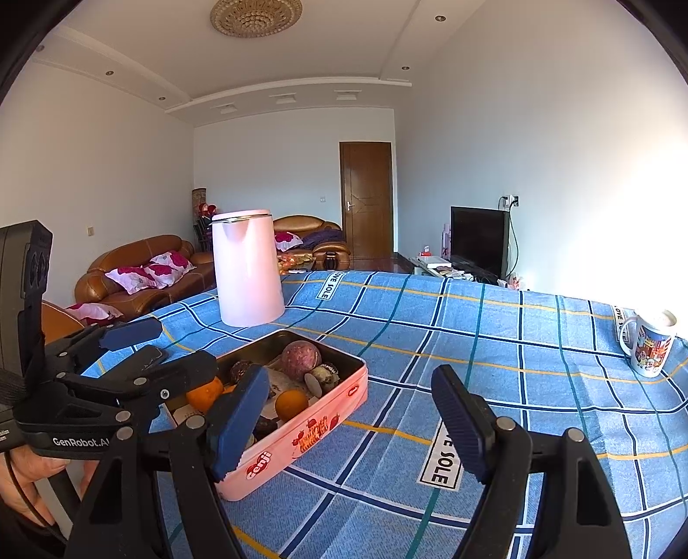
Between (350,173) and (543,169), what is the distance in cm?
350.0

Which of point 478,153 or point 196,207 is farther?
point 196,207

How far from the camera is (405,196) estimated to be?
156.94 inches

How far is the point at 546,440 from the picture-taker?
59 millimetres

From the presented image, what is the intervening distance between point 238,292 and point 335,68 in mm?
3571

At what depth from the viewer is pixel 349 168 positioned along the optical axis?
4256 millimetres

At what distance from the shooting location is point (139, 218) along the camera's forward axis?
2.670m

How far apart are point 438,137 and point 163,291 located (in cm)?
313.1

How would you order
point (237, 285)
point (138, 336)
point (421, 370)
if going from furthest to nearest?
point (237, 285) → point (421, 370) → point (138, 336)

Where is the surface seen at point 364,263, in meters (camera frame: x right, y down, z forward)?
(0.328, -0.256, 4.297)

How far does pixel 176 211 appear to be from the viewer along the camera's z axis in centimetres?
349.7

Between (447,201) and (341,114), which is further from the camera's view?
(341,114)

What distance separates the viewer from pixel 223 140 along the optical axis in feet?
12.610

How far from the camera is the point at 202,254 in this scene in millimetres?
3243

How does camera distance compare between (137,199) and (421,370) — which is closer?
(421,370)

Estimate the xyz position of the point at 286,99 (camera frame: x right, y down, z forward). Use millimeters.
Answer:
(-899, -2825, 3426)

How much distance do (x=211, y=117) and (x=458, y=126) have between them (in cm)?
386.2

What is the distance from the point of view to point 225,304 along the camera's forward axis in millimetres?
484

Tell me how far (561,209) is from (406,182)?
117.07 inches

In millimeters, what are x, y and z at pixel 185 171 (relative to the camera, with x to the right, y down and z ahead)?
(-2655, -1855, 3656)

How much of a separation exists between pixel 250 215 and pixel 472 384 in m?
0.436

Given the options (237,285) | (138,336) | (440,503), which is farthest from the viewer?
(237,285)

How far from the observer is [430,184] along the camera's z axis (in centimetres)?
295.1
